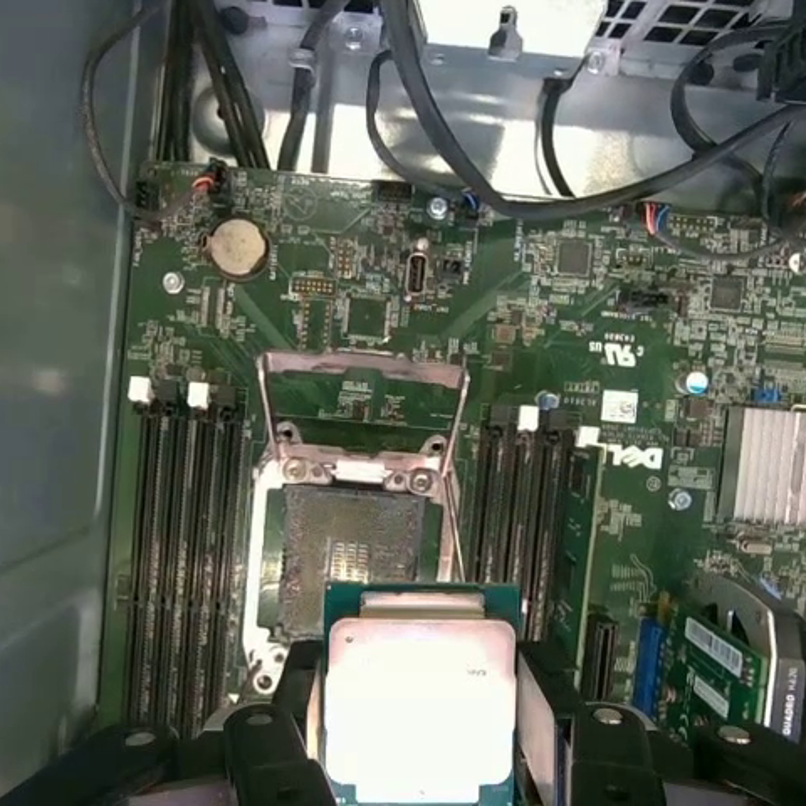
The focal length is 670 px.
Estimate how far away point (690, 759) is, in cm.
10.4
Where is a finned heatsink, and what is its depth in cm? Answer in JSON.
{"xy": [790, 460], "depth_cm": 23.8}
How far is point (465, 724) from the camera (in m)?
0.149
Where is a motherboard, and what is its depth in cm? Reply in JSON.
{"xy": [390, 385], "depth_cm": 24.8}
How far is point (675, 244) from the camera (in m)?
0.232
